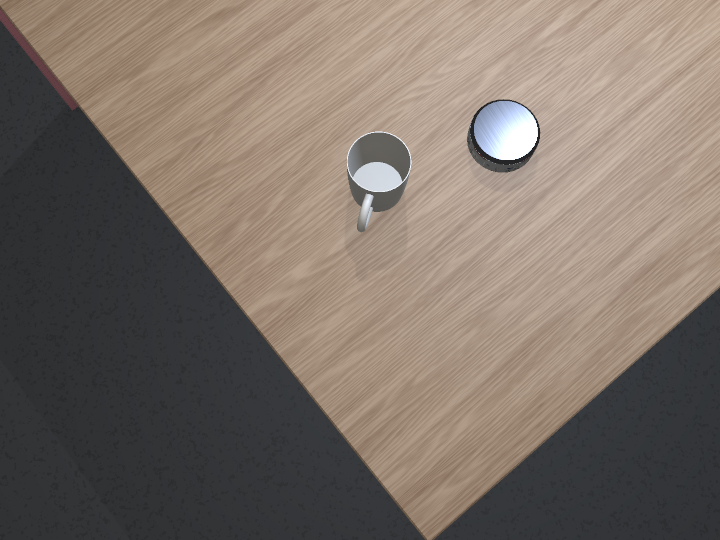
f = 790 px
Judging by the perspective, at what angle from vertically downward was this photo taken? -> 14°
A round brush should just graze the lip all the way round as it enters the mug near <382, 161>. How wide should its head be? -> 7.1 cm
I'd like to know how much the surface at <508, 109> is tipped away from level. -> 0°
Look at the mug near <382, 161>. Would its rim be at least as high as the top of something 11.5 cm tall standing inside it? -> nope
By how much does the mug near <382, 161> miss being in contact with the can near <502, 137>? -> 8.8 cm
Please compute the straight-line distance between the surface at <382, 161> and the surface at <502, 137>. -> 14.8 cm
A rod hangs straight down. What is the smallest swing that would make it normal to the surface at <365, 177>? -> 0°
